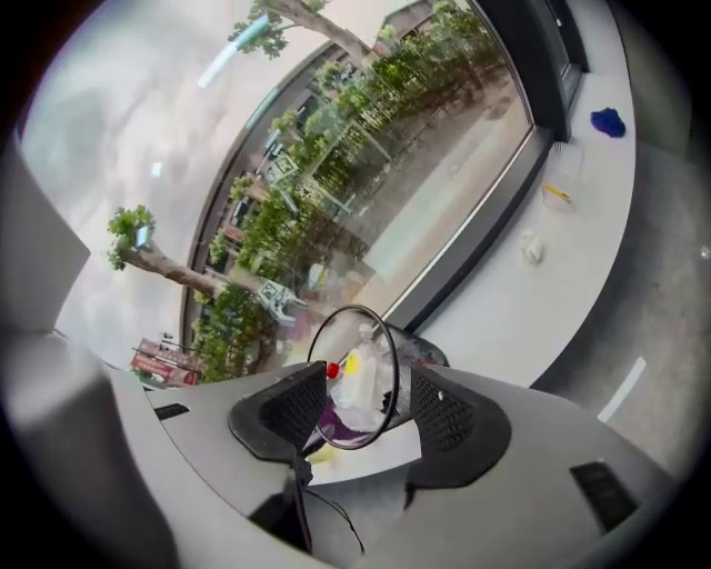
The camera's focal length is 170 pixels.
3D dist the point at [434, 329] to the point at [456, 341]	65 millimeters
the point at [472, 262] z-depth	390 millimeters
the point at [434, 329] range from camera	416 millimeters
